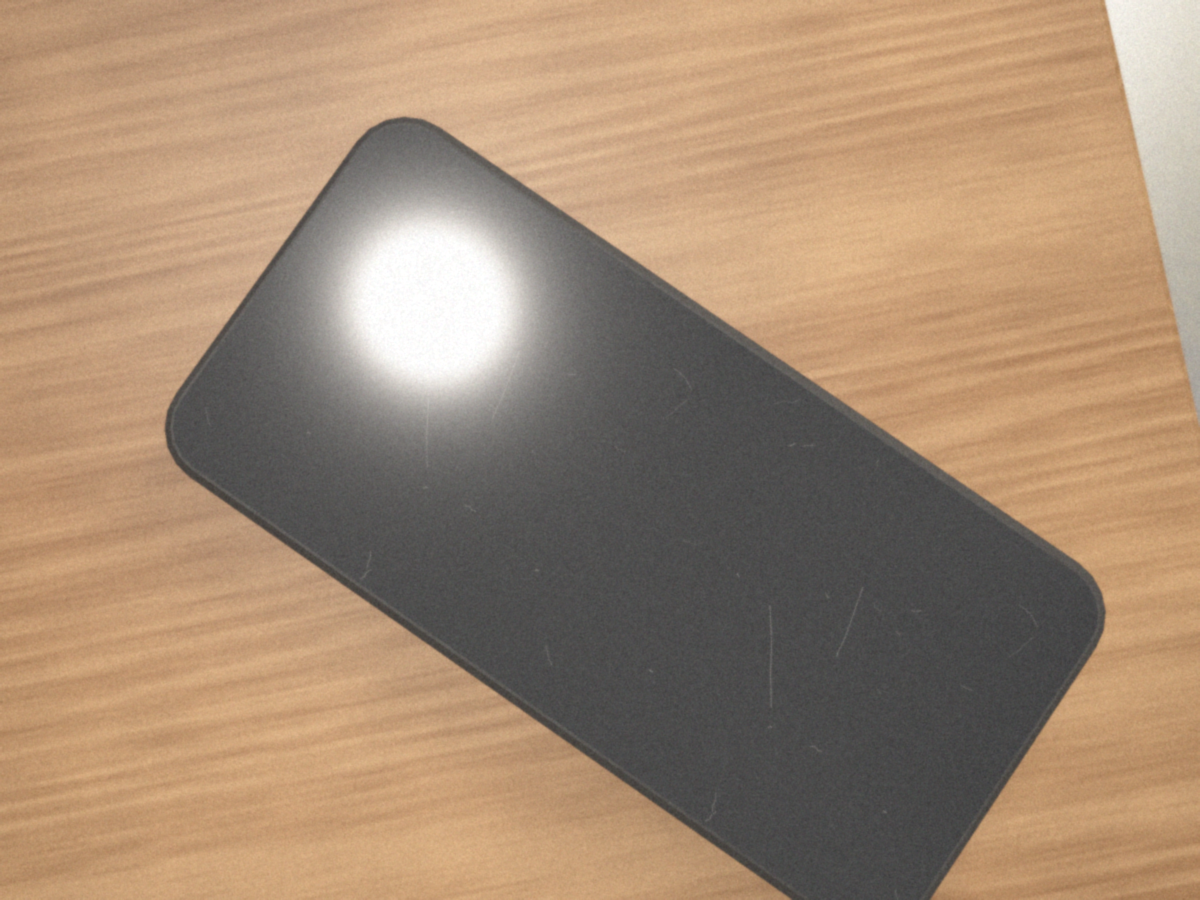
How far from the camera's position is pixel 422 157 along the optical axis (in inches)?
8.13

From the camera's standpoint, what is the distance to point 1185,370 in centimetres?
21.4

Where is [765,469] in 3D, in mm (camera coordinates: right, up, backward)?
(27, -3, -203)

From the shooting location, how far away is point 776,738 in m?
0.20

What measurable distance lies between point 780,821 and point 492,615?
0.06 metres

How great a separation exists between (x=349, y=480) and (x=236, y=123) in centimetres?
6.7

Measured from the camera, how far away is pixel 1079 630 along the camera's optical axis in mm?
201

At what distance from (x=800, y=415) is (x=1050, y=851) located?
8.5 cm

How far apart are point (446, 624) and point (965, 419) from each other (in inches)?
3.75

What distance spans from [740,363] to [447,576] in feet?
0.20

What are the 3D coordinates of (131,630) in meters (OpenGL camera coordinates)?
(-0.080, -0.031, -0.209)

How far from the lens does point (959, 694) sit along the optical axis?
0.658ft

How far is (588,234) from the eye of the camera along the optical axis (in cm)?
20.6

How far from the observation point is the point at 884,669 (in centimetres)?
20.1

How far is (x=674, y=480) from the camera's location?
0.665ft

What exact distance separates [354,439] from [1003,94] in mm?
128

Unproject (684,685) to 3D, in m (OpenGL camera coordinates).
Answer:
(0.014, -0.039, -0.201)

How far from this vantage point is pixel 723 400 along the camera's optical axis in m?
0.20
